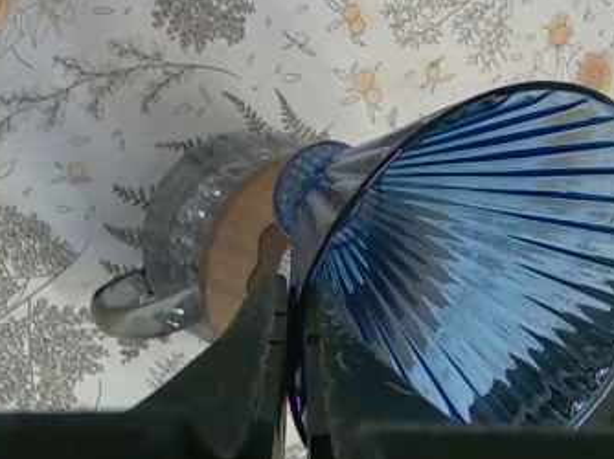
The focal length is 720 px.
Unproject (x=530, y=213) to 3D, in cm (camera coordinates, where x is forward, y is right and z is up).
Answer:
(17.3, 5.4, 0.4)

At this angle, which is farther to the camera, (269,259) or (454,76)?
(454,76)

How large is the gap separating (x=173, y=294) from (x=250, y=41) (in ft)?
0.48

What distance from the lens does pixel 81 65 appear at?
1.096 ft

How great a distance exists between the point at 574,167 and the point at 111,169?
0.795 feet

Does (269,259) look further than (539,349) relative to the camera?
Yes

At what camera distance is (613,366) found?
16.7cm

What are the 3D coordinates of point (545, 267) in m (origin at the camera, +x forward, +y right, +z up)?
(0.176, 0.058, -0.009)

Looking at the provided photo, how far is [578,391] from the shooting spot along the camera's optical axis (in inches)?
6.66

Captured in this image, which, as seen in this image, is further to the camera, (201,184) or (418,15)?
(418,15)

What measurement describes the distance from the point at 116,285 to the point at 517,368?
0.707 feet

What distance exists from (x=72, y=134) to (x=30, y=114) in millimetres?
21

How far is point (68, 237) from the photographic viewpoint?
13.57 inches

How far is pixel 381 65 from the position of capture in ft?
1.27

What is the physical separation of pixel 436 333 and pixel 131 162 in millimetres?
212

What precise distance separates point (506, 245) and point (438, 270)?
0.02 m

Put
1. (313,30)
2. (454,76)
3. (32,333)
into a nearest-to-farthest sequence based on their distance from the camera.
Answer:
(32,333) → (313,30) → (454,76)

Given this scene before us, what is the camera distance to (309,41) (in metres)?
0.37

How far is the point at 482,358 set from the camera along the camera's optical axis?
180 mm

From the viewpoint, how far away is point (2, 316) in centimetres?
34.0

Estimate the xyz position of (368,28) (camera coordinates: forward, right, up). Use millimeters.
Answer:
(382, 33, 109)

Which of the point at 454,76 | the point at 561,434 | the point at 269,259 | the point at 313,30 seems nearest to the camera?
the point at 561,434

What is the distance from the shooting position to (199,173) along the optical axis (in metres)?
0.33
